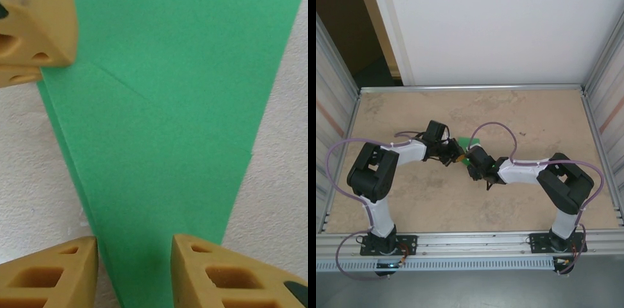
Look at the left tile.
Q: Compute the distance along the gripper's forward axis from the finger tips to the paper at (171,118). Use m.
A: 0.039 metres.
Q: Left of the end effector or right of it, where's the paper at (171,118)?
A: Right.
